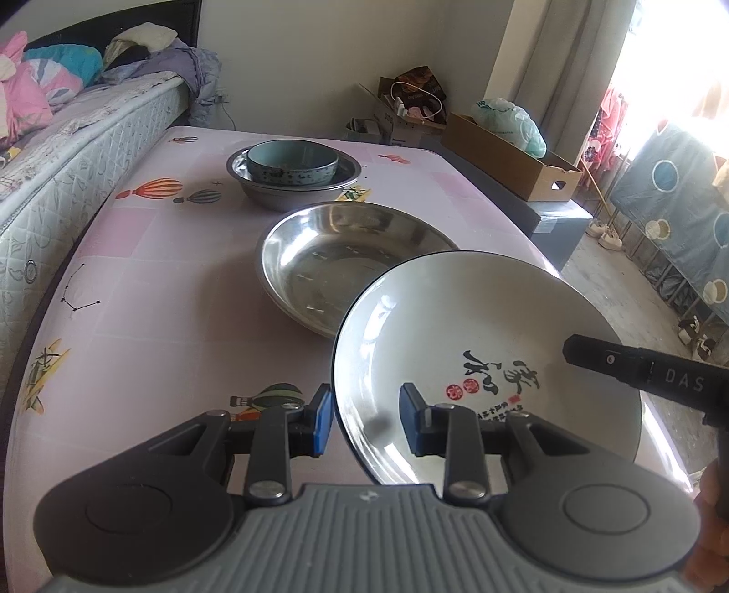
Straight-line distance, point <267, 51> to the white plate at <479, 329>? 1870 mm.
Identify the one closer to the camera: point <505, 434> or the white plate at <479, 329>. Point <505, 434>.
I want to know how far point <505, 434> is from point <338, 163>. 410 mm.
